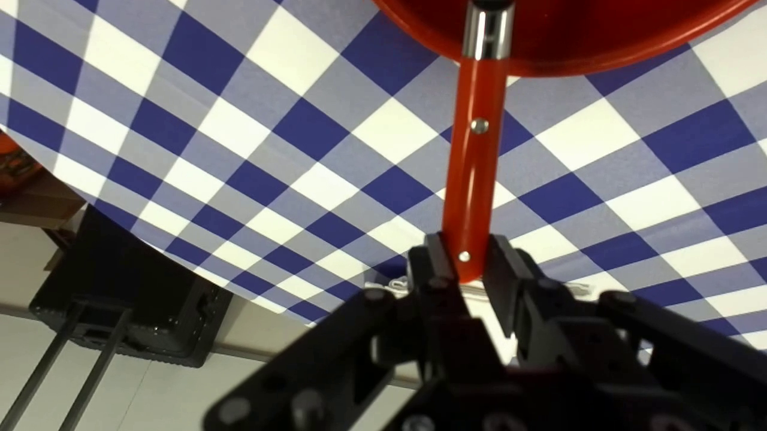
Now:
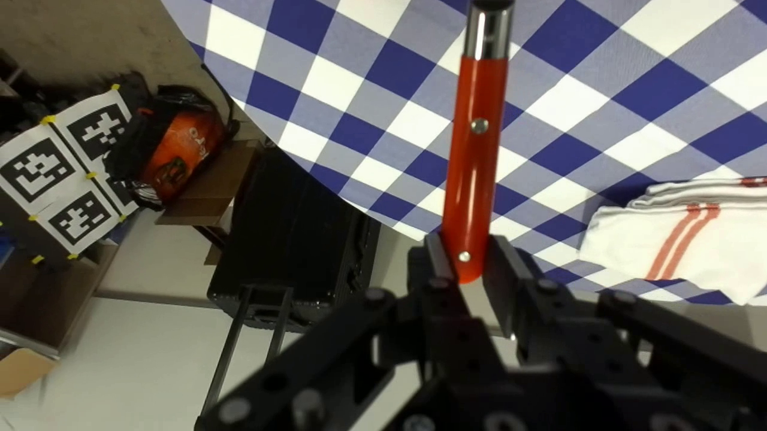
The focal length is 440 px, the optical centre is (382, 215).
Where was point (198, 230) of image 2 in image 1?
[47, 233]
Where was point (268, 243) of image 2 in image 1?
[114, 258]
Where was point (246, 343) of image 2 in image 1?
[75, 364]
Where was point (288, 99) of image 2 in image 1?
[57, 130]
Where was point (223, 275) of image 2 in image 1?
[54, 285]
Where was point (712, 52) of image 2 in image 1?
[432, 169]
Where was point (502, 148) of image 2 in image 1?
[280, 215]
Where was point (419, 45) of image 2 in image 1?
[179, 108]
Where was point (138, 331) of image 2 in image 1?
out of view
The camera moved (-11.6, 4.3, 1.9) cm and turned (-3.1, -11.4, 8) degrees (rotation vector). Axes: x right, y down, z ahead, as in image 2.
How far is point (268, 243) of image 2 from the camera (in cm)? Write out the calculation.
Same point in image 1: (114, 258)
Lens distortion: small
Without the rotation = (114, 258) rotated by (3.1, 11.4, -8) degrees = (229, 259)
Shift in x = 229 - 268 = -39 px
Pixels from centre = 229 - 382 = -153 px
Depth = (focal length × move right - pixels from centre × move ahead) / shift = (440 × (-11.6) - (-153) × 1.9) / (-39) = (-5104 - (-290.7)) / (-39) = -4813.3 / (-39) = 123.4 cm
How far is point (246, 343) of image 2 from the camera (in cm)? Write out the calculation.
Same point in image 1: (75, 364)
Lens distortion: small
Without the rotation = (75, 364) rotated by (3.1, 11.4, -8) degrees = (213, 355)
Shift in x = 213 - 246 = -33 px
Pixels from centre = 213 - 382 = -169 px
Depth = (focal length × move right - pixels from centre × move ahead) / shift = (440 × (-11.6) - (-169) × 1.9) / (-33) = (-5104 - (-321.1)) / (-33) = -4782.9 / (-33) = 144.9 cm
